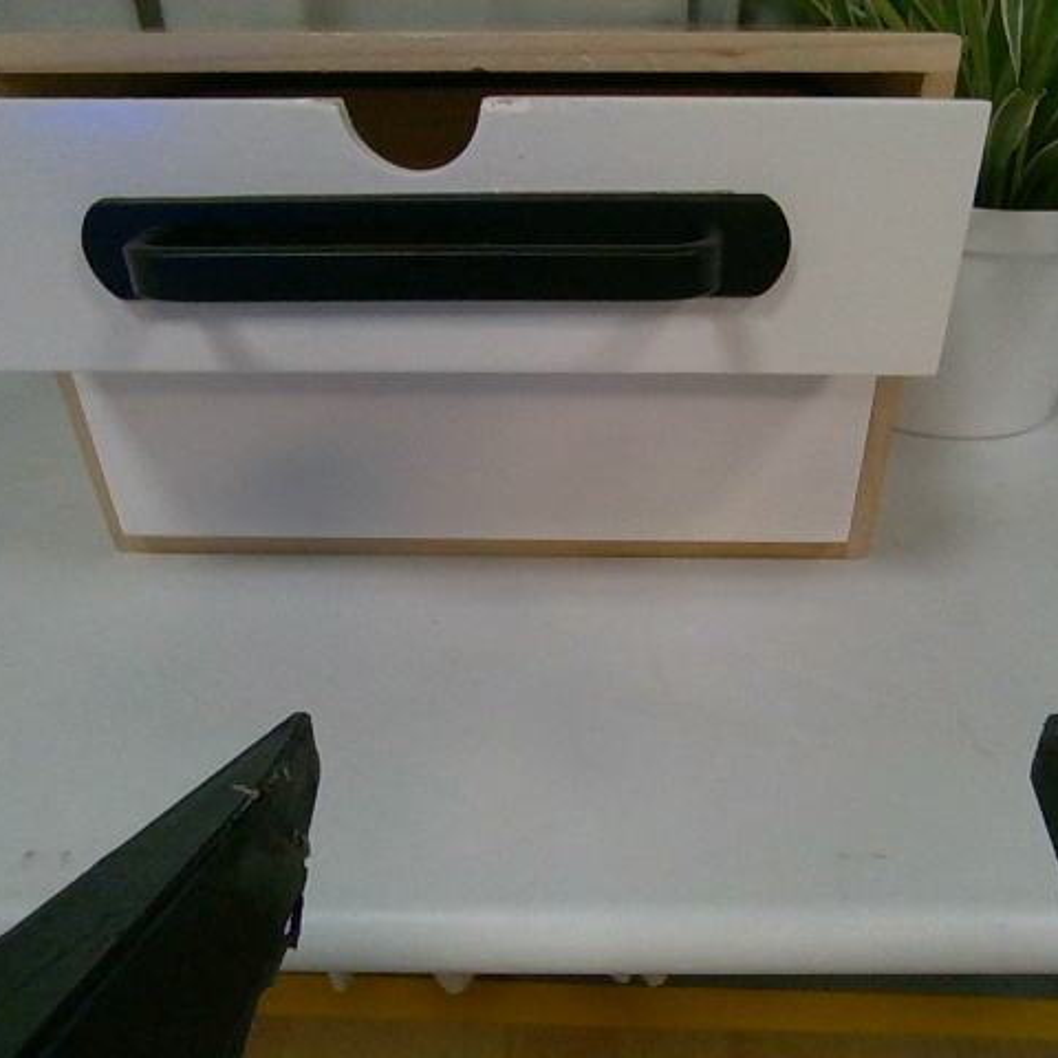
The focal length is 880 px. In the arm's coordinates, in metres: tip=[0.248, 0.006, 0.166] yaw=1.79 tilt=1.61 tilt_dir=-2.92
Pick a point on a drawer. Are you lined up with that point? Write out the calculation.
Drawer: pixel (435, 232)
Going straight down, the gripper lands: below the image
Error right in the image ≈ -0.052 m
Error up in the image ≈ 0.189 m
Image right, in the arm's axes = (cos(yaw), sin(yaw)) = (cos(1.79), sin(1.79)) = (-0.217, 0.976)
Image up, in the arm's axes = (-sin(yaw), cos(yaw)) = (-0.976, -0.217)
Move = error right * image right + error up * image up = -0.052 * (-0.217, 0.976) + 0.189 * (-0.976, -0.217) = (-0.173, -0.092) m
Goal = tip + move = (0.248, 0.006) + (-0.173, -0.092) = (0.075, -0.086) m
Distance to move = sqrt((-0.173)^2 + (-0.092)^2) = 0.196 m
Lined up (within 0.02 m)? 0.196 >= 0.02, so no
